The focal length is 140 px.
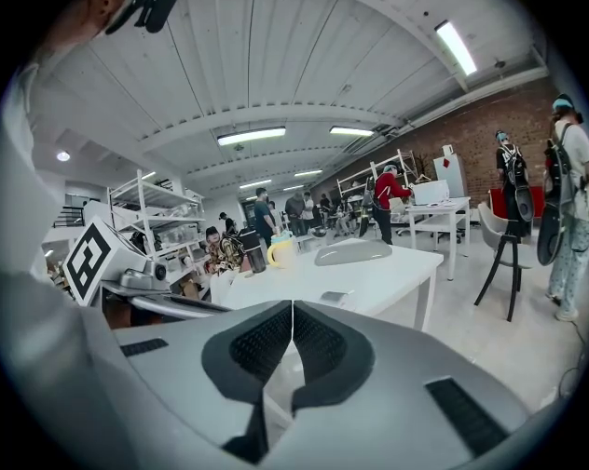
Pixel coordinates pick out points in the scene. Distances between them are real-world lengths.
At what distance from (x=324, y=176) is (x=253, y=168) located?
8.460 ft

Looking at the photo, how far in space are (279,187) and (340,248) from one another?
447.4cm

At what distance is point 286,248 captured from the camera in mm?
714

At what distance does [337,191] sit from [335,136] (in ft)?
6.211

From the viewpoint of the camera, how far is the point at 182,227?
80.57 inches

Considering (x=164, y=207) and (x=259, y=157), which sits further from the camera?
(x=259, y=157)

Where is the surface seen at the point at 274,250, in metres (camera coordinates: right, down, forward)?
(-0.103, 0.082, 0.717)

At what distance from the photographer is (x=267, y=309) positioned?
0.091 metres

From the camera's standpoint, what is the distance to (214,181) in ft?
13.506

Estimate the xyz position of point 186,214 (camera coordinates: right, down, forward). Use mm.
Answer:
(-2108, -393, 2354)

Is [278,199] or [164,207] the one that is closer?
[164,207]

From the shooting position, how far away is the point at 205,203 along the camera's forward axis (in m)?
4.498

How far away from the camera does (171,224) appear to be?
208.5 cm

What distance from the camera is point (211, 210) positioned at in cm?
449.3

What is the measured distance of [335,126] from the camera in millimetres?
2397

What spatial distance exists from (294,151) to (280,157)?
0.471 m

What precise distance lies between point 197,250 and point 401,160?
211.20 inches

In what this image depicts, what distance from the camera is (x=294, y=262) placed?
0.741 meters

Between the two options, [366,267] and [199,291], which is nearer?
[366,267]

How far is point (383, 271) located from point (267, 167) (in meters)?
4.667

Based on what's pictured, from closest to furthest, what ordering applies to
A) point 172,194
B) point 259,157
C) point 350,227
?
point 172,194 < point 259,157 < point 350,227

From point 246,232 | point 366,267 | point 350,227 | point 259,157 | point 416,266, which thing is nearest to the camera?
point 416,266

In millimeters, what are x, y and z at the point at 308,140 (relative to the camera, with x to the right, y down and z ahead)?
(367, -2587, 3382)
